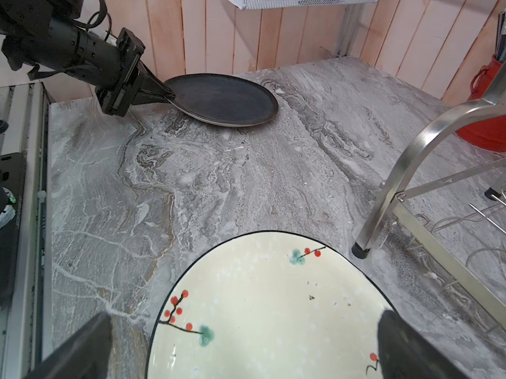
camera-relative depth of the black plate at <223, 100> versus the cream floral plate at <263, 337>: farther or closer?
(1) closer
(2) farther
2
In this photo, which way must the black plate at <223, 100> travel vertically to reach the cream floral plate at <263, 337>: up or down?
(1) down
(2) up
1
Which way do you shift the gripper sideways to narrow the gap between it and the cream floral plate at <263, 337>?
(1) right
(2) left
1
